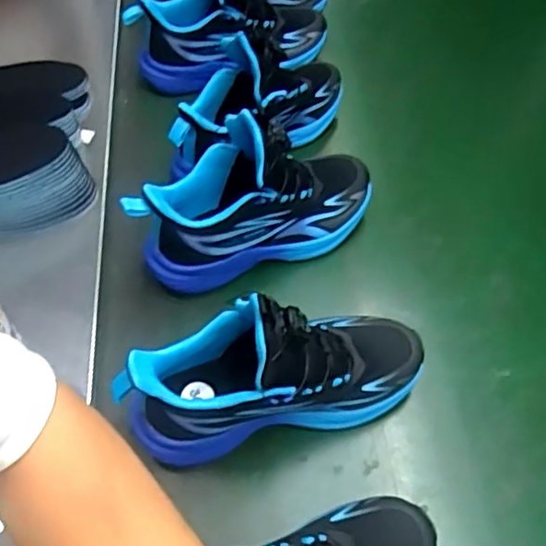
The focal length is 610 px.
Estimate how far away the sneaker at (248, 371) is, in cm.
47.1
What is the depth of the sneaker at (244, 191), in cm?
58.0
